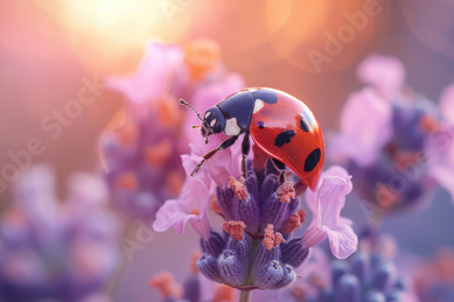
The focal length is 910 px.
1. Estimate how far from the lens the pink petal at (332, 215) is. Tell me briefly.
Depth: 5.2 cm.
